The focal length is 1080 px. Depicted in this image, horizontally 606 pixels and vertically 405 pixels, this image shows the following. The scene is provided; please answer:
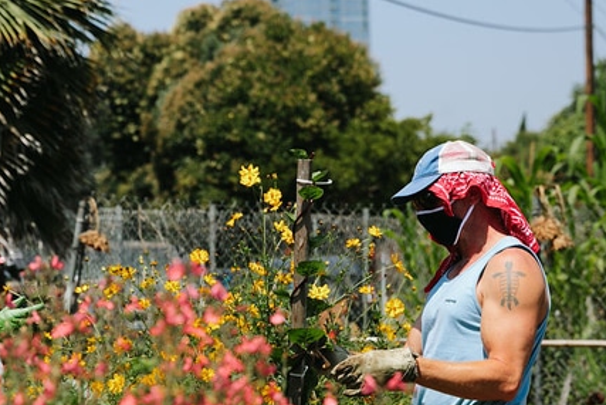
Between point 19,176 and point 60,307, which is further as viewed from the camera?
point 19,176

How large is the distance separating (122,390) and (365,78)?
23507 millimetres

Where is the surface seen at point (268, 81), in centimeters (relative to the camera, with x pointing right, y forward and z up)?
(-79, 2502, 279)

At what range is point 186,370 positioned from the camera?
2332 millimetres

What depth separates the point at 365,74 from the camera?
25.9 metres

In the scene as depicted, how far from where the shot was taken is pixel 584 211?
838 cm

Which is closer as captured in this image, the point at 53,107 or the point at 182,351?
the point at 182,351

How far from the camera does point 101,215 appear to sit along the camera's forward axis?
8.68 meters

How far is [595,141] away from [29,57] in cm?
437

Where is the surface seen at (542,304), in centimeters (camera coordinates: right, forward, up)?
(56, 255, -24)

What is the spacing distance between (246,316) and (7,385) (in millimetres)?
1136

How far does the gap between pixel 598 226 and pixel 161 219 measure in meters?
3.21

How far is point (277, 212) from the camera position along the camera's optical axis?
3.48 m

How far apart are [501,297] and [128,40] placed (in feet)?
104

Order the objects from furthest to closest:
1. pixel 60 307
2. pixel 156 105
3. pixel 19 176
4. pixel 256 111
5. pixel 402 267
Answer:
1. pixel 156 105
2. pixel 256 111
3. pixel 19 176
4. pixel 402 267
5. pixel 60 307

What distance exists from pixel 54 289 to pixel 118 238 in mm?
5642

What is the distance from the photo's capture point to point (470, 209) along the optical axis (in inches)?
106

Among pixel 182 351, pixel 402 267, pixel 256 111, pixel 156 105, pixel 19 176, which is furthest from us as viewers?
pixel 156 105

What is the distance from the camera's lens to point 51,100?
7.30 m

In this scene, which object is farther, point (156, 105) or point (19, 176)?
point (156, 105)

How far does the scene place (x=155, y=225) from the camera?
8.04m

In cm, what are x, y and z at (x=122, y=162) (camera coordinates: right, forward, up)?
(-555, 3306, 122)

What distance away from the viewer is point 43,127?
24.1 feet
